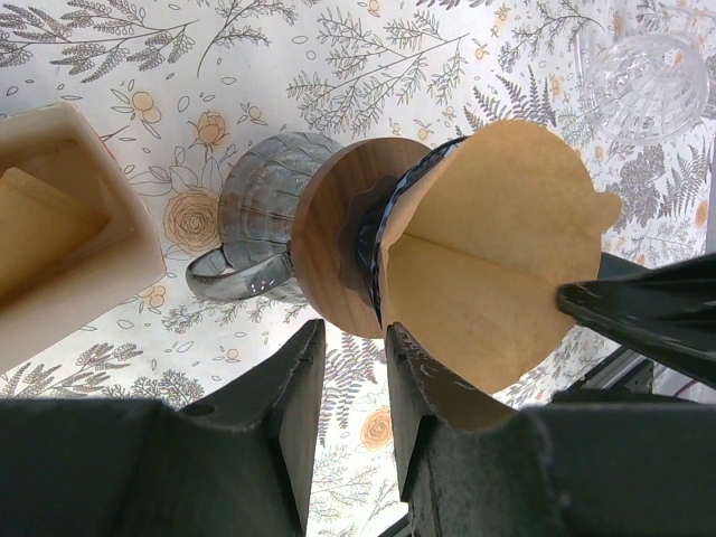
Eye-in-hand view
- camera to the surface at (666, 114) distance pls
- Roughly 52.2cm.
- What is the distance between the camera and the surface at (311, 85)?
- Roughly 28.8cm.
- How far back from the lens is the surface at (619, 66)?
- Roughly 45.9cm.
- Give me the depth of the surface at (115, 483).
- Roughly 3.0cm.
- Tell me how far it is between the surface at (410, 90) and the surface at (311, 85).
- Roughly 8.3cm.
